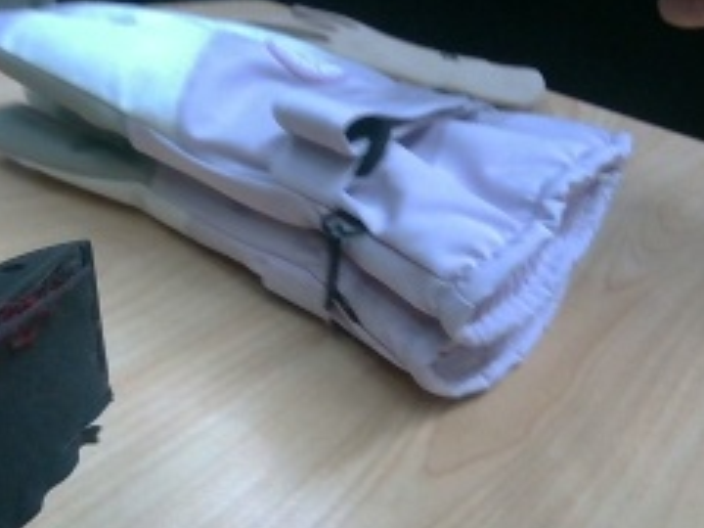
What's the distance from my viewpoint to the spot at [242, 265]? 236 millimeters
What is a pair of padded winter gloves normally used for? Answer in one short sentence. They keep the hands warm and dry in cold weather.
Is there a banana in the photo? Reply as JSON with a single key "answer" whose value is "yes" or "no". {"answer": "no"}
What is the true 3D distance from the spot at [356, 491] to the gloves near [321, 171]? 87 millimeters
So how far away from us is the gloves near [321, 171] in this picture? 182 millimeters
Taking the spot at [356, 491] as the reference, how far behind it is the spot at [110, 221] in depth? 92 millimeters
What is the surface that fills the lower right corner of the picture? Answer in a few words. A light wooden tabletop
